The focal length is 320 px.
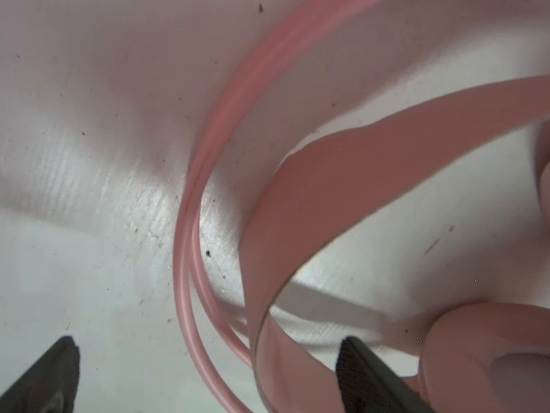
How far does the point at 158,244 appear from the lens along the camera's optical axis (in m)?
0.126

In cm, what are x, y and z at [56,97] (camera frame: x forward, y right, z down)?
(8.9, -7.1, -3.3)

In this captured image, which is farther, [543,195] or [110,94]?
[543,195]

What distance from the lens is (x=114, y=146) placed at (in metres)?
0.103

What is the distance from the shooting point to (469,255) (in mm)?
182

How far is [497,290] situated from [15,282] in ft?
0.769

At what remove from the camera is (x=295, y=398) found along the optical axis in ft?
0.407

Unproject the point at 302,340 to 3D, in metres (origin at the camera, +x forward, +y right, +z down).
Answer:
(0.177, 0.011, 0.063)

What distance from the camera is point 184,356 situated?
0.521 ft

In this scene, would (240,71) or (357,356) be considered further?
(240,71)

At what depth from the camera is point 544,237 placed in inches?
7.57

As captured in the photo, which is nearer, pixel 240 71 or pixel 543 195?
pixel 240 71

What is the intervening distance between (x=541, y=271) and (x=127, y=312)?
21.3 centimetres

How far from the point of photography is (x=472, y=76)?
0.135 meters

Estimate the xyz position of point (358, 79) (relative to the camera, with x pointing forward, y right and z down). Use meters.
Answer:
(0.121, 0.029, -0.043)

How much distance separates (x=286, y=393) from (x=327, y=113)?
0.096m

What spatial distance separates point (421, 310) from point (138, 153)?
0.163m

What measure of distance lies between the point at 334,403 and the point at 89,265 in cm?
9.7

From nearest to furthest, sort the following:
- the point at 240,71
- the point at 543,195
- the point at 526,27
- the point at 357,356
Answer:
1. the point at 357,356
2. the point at 240,71
3. the point at 526,27
4. the point at 543,195

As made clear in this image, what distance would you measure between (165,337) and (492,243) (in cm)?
16.3

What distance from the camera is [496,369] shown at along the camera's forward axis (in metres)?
0.169

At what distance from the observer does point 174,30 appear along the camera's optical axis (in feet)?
0.304

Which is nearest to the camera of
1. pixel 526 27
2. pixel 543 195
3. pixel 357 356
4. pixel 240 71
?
pixel 357 356
